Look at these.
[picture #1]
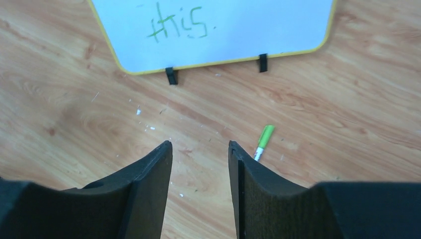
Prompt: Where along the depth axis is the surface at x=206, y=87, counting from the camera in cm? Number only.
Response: 38.6

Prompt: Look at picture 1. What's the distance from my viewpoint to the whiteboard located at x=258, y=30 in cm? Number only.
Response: 32.6

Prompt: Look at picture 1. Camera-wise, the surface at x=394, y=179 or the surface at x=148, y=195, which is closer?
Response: surface at x=148, y=195

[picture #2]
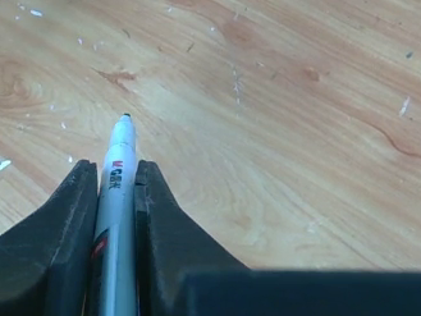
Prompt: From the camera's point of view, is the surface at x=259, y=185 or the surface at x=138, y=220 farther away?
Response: surface at x=259, y=185

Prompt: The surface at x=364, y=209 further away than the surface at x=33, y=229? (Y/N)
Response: Y

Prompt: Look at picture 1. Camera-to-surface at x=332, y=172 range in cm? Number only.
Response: 33.7

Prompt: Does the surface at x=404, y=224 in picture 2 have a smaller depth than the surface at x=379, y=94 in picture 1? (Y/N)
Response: Y

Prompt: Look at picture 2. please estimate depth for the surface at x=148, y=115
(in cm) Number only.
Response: 32.0

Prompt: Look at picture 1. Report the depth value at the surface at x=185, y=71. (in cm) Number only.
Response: 39.6

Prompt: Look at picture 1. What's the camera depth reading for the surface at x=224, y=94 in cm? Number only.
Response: 38.0

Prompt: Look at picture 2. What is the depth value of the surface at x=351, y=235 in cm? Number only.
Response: 29.9

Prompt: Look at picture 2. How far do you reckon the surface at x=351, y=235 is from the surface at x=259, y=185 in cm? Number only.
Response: 5.3

